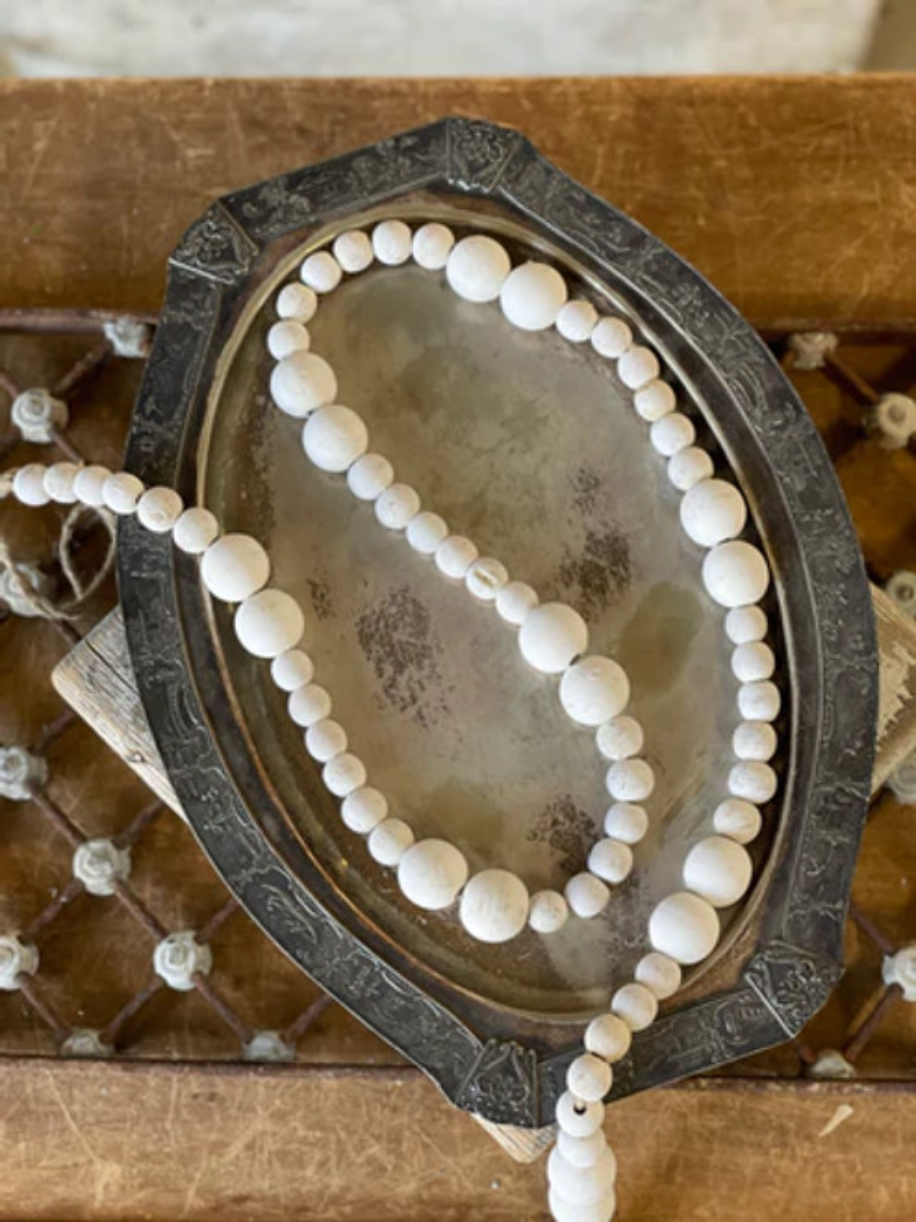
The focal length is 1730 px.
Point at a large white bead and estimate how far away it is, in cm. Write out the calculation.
Pixel: (718, 870)
Endpoints: (698, 842), (737, 902)
Size in pixels = √((737 - 698)² + (902 - 842)²) = 72 px
Actual size ≈ 2.7 cm
Depth = focal length × actual size / size in pixels = 1730 × 2.7 / 72 = 64.9 cm
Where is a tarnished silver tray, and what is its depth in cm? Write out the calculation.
Pixel: (455, 653)
Endpoints: (343, 156), (655, 1083)
Size in pixels = √((655 - 343)² + (1083 - 156)²) = 978 px
Actual size ≈ 38.5 cm
Depth = focal length × actual size / size in pixels = 1730 × 38.5 / 978 = 68.1 cm
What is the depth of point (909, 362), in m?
0.807
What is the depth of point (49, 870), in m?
0.780
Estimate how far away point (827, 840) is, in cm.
66.2
